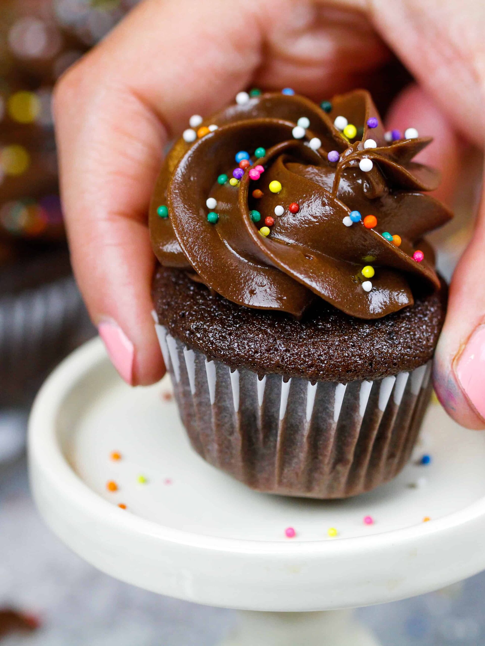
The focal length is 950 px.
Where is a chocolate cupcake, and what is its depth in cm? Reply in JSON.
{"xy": [299, 291], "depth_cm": 14.3}
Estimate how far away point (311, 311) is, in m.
0.147
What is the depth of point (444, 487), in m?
0.158
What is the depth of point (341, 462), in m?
0.155
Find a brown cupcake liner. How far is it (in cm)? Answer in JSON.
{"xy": [297, 424], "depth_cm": 15.2}
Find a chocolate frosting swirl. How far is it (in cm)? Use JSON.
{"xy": [317, 219], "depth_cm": 14.6}
